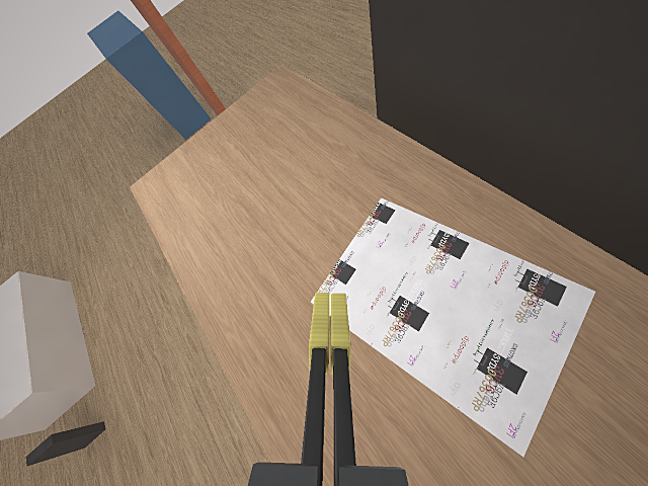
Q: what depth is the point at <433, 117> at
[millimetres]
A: 817 millimetres
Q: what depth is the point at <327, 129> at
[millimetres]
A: 523 millimetres
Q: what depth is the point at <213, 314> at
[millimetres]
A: 424 millimetres
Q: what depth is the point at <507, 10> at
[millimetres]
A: 485 millimetres
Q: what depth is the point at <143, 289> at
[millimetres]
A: 1555 millimetres
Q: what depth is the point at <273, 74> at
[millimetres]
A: 645 millimetres
